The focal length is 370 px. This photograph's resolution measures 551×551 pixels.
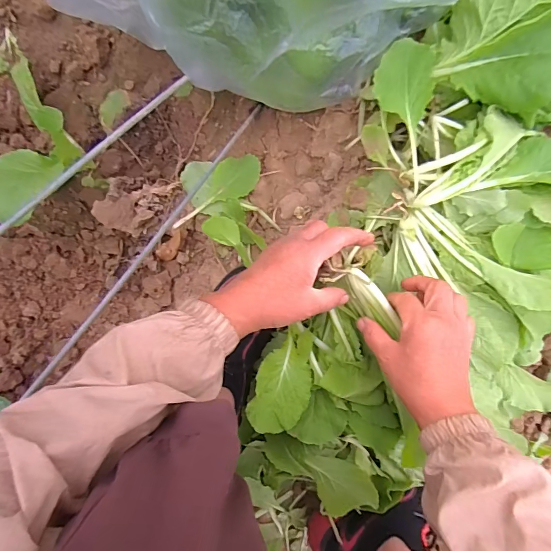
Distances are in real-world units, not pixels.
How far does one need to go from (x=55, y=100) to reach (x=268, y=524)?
2.148 ft

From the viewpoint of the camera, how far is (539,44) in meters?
0.348

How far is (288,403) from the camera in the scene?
15.36 inches

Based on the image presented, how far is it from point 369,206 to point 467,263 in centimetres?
12.4

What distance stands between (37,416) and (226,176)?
0.358 metres

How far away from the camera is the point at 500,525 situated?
0.763 ft

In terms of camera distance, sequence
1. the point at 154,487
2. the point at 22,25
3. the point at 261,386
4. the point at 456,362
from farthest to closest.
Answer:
the point at 22,25 → the point at 261,386 → the point at 456,362 → the point at 154,487

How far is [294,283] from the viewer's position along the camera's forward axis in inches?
12.86

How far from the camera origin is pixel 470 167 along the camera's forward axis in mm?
375

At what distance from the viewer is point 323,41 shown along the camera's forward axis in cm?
32.8

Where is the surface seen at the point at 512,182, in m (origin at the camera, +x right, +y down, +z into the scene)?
(0.248, -0.097, 0.381)

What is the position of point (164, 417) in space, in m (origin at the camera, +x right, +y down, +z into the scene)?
(-0.089, 0.114, 0.298)

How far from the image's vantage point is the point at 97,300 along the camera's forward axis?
54.5cm

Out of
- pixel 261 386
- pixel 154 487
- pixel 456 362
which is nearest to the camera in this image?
pixel 154 487

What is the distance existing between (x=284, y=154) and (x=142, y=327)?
31.3 centimetres

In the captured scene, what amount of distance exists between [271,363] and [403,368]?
0.137 metres

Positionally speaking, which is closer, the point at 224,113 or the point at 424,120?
the point at 424,120

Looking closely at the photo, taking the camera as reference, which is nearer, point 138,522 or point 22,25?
point 138,522

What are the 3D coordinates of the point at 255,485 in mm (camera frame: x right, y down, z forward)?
(-25, 277, 483)

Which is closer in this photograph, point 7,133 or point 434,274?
point 434,274

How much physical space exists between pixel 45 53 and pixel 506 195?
23.59 inches

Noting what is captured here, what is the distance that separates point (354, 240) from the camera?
0.351m

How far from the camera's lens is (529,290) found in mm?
374
